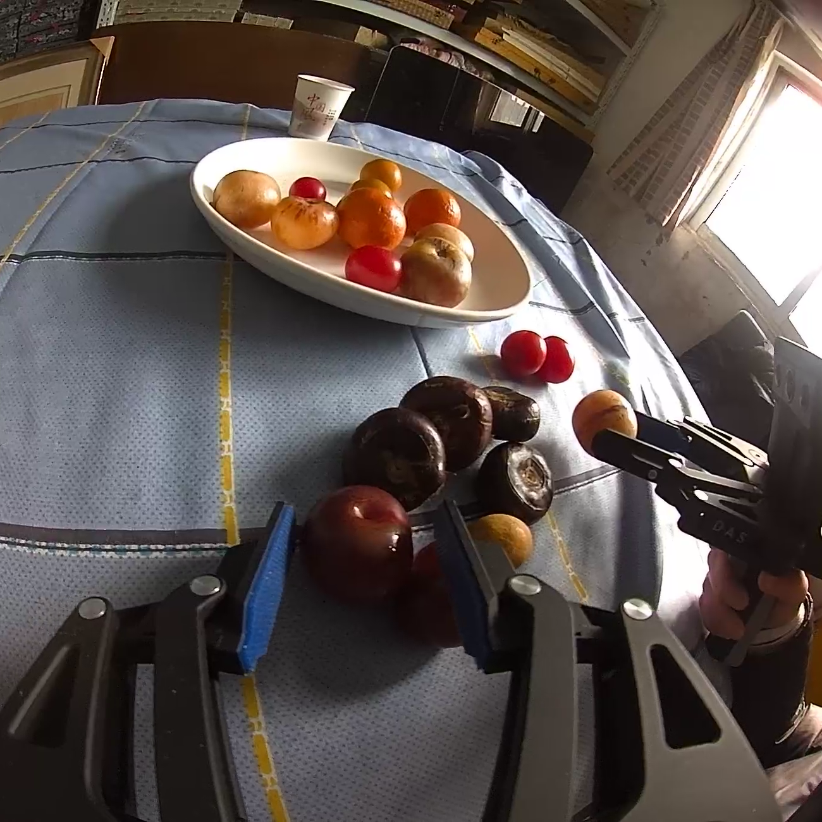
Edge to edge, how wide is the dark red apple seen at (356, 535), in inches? It measures about 1.4 in.
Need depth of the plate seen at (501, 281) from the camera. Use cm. Looks like 26.9 cm.
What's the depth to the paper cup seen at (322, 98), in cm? 34.1 cm or so.
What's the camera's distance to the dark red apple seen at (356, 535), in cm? The camera is 11.0 cm from the dark red apple seen at (356, 535).
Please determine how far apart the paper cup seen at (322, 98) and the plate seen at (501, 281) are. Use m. It's about 0.319 m.
